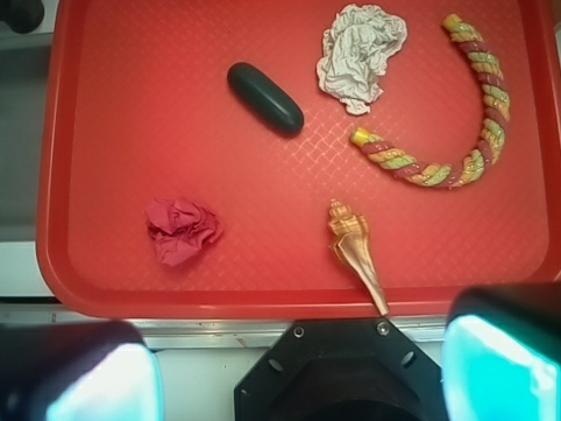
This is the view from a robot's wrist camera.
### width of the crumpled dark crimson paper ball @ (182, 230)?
about 4.7 centimeters

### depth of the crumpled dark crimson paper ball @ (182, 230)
about 25.5 centimeters

